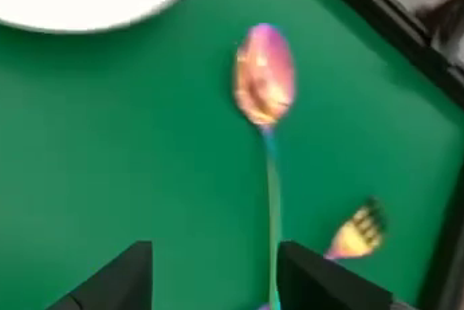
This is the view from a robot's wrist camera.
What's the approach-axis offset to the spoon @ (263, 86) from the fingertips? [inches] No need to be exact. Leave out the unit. 7
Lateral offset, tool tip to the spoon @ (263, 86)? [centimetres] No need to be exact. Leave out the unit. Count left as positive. -5
